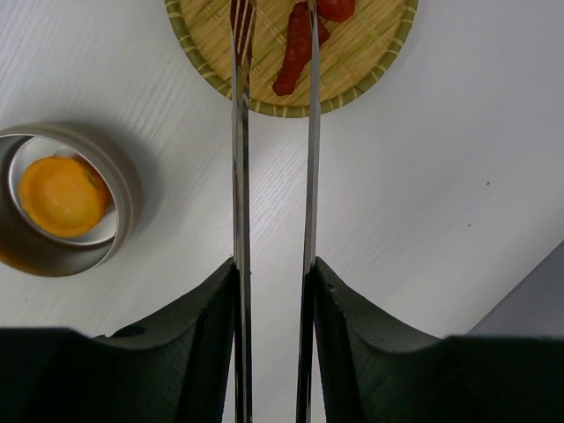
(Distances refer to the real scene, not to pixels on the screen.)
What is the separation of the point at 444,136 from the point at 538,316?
241 millimetres

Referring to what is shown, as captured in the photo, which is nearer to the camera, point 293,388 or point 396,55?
point 396,55

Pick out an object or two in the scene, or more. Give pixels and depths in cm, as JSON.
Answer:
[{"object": "woven plate", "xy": [265, 105], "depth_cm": 26.0}]

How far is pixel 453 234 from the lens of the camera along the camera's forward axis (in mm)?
337

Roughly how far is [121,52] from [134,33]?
1.7cm

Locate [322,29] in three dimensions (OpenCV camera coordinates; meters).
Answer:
(0.030, -0.135, 0.251)

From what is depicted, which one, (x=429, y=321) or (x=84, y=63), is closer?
(x=84, y=63)

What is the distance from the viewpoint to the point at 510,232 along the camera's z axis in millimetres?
342

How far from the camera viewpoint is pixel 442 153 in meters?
0.306

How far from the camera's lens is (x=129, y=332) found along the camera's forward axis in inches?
2.78

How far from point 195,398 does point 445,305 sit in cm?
36.1

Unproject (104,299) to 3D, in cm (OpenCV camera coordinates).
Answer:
(-17.2, 8.2, 33.2)

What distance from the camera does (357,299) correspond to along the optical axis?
0.097 m

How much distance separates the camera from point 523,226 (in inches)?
13.41

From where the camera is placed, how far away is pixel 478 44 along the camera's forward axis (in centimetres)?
27.5

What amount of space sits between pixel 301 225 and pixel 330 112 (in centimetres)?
10.3

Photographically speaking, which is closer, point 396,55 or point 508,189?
point 396,55

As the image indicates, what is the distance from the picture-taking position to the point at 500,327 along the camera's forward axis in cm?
38.4
